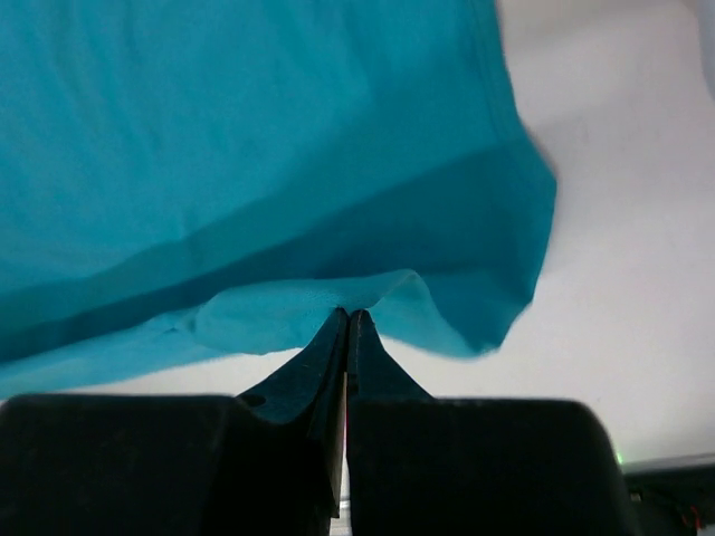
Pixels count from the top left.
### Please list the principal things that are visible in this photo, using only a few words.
Teal fabric, black gripper jaws, white surface

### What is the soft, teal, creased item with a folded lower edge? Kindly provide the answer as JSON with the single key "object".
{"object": "piece of fabric, possibly a shirt"}

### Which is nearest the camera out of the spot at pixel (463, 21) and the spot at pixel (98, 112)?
spot at pixel (463, 21)

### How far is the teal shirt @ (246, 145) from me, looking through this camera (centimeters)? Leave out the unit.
26.8

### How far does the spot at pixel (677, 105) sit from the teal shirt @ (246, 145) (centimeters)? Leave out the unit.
24.3

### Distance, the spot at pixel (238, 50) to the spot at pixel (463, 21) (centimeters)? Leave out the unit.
11.9

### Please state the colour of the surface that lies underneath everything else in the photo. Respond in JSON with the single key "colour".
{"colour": "white"}

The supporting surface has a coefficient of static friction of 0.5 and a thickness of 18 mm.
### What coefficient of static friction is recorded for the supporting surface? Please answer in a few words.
A coefficient of 0.5

